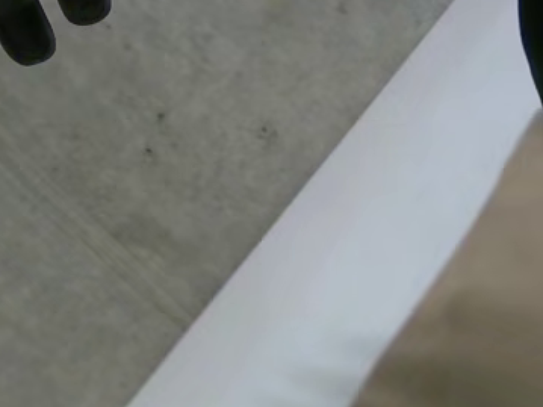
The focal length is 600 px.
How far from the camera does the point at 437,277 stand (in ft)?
1.057

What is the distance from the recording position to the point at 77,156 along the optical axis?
1.884 ft

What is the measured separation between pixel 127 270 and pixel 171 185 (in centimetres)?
9.7

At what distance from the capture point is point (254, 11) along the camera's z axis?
2.244ft

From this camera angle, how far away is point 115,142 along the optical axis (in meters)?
0.593

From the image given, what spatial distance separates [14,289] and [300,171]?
32.6cm

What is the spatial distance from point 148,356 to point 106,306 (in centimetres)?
6.5

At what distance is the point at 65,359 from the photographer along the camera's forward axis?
21.51 inches

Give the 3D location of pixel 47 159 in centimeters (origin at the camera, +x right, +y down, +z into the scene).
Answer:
(-21.3, -4.2, 56.2)

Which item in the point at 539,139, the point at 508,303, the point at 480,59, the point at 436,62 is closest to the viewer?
the point at 508,303

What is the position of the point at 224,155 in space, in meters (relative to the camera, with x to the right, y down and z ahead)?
(-0.051, -0.053, 0.644)

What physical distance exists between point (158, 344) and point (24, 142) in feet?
0.761

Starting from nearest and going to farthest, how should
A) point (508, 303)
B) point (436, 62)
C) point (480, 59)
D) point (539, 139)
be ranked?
point (508, 303), point (539, 139), point (480, 59), point (436, 62)

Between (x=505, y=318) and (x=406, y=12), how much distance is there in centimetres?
61.0

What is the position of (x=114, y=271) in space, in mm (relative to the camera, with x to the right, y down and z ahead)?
(-153, 66, 576)

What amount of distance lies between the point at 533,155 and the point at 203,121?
1.230 ft

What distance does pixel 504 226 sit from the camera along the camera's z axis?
31.1cm

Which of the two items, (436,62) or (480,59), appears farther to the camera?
(436,62)

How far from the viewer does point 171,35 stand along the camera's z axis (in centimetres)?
63.4

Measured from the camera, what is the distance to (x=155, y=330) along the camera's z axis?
1.926 ft

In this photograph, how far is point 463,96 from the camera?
0.506 meters

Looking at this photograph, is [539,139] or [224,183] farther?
[224,183]
